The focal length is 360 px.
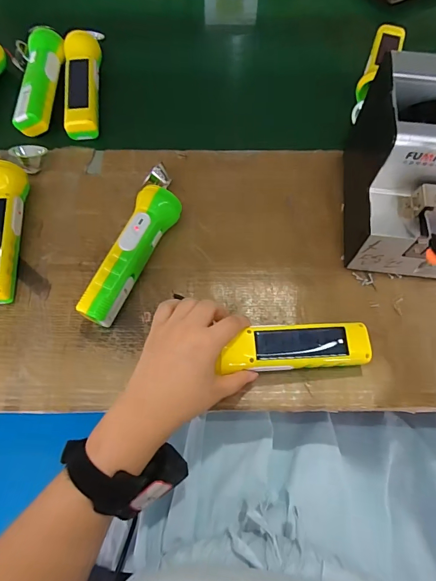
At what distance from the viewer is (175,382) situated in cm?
30.2

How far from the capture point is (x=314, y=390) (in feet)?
1.230

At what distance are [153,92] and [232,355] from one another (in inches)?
32.24

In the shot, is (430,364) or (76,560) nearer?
(76,560)

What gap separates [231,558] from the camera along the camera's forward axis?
0.911ft

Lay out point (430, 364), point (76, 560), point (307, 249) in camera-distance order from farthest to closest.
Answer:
1. point (307, 249)
2. point (430, 364)
3. point (76, 560)

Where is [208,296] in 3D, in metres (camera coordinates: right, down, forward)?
(-0.010, 0.007, 0.414)

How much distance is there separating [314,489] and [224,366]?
0.563 feet

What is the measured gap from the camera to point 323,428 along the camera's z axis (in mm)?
452

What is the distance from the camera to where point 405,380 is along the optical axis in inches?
14.95

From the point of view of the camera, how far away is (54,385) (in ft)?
1.247

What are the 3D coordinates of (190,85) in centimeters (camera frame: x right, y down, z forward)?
(-6.9, -52.5, 93.1)

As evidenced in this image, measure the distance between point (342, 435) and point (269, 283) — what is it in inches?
8.28

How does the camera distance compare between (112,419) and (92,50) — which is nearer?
(112,419)

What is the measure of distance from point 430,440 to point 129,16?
976 millimetres

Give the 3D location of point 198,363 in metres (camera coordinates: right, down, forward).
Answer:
(-0.016, 0.062, 0.308)

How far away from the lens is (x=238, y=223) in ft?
1.505

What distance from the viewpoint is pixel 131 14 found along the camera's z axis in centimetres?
79.1

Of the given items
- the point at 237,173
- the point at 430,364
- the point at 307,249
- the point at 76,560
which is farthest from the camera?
the point at 237,173

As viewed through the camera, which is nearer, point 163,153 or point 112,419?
point 112,419

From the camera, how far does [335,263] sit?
17.00 inches

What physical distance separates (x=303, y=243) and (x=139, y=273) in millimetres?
199

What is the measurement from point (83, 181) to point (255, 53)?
0.647 meters
